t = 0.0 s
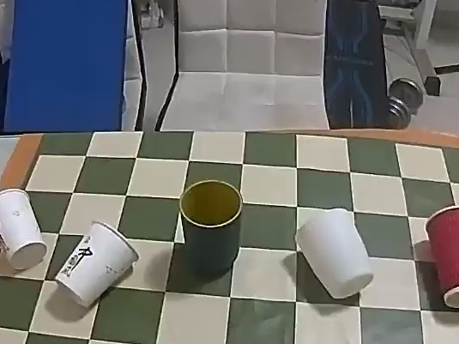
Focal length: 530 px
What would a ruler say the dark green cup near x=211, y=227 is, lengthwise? 0.119 m
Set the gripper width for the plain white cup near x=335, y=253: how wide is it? 0.070 m
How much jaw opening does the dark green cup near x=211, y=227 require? 0.064 m
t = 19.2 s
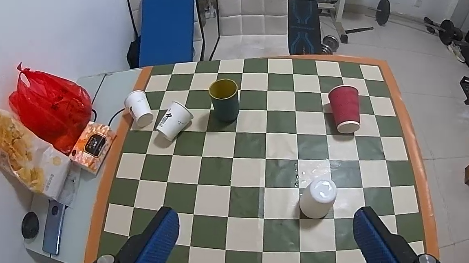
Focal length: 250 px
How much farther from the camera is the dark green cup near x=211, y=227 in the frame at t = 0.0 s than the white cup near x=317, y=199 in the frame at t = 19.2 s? 0.102 m
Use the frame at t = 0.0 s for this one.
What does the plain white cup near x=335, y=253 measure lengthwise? 0.107 m
